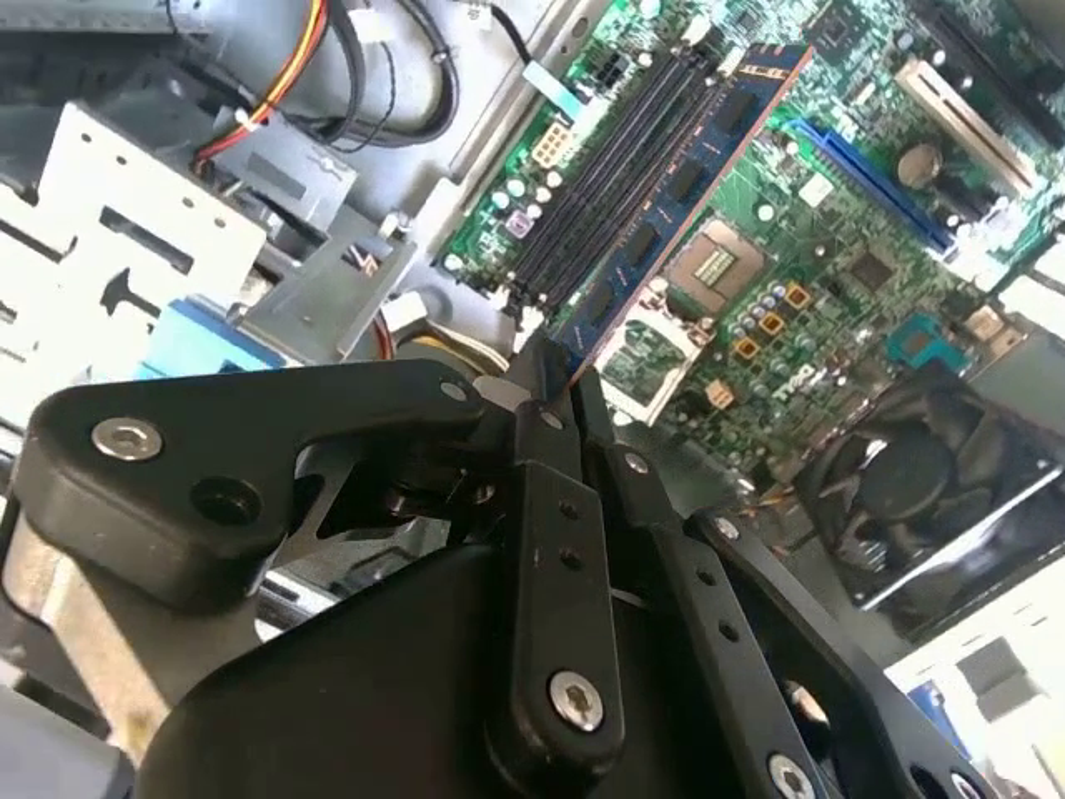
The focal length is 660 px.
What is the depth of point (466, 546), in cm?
8.7
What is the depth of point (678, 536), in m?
0.10
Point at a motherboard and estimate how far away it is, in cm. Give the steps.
Position in the image: (752, 292)
Endpoints: (580, 52), (1010, 346)
Apparent size = √((1010 − 580)² + (346 − 52)²) = 521 px
Actual size ≈ 25.1 cm
Distance from the camera = focal length × actual size / apparent size = 660 × 25.1 / 521 = 31.8 cm
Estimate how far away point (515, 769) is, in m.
0.06
